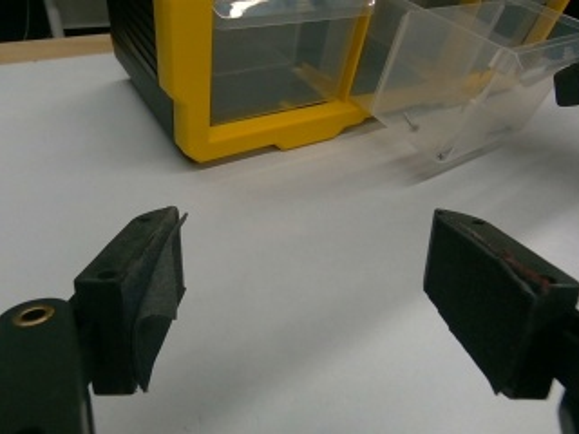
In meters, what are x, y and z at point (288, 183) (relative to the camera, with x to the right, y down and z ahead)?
(-0.001, -0.023, 0.269)

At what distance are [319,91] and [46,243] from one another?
20.8 centimetres

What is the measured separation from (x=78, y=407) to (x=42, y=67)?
1.213 feet

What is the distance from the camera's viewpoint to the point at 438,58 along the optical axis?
23.9 cm

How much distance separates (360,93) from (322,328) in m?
0.187

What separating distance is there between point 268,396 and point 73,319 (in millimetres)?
122

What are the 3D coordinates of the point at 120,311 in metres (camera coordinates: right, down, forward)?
(-0.029, 0.016, 0.066)

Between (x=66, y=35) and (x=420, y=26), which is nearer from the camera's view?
(x=420, y=26)

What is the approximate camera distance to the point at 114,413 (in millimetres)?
150

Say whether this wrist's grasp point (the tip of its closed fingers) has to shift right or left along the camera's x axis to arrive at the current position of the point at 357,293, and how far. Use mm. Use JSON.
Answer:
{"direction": "right", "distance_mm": 33}

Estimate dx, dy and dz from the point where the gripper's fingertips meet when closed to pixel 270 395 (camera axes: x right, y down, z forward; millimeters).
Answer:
(-11, 68, 53)

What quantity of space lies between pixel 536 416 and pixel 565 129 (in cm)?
32.4

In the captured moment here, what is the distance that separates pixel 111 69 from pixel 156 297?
1.081 ft

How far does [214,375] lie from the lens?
168 mm

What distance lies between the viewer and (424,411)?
0.571 ft

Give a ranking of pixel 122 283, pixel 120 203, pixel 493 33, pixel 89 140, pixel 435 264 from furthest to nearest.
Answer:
pixel 493 33
pixel 89 140
pixel 120 203
pixel 435 264
pixel 122 283

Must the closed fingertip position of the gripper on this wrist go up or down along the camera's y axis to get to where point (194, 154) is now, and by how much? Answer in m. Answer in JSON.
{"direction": "up", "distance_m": 0.047}

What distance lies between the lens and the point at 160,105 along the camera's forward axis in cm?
25.8

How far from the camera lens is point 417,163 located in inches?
12.35

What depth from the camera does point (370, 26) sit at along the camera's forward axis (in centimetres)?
27.0

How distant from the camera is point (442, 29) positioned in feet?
0.755

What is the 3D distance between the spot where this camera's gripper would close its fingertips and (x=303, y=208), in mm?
141

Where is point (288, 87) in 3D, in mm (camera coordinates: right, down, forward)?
(-1, -91, 276)

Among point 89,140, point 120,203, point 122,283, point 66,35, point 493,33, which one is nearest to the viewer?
point 122,283

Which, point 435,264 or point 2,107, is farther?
point 2,107

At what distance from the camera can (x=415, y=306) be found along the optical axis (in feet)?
0.703
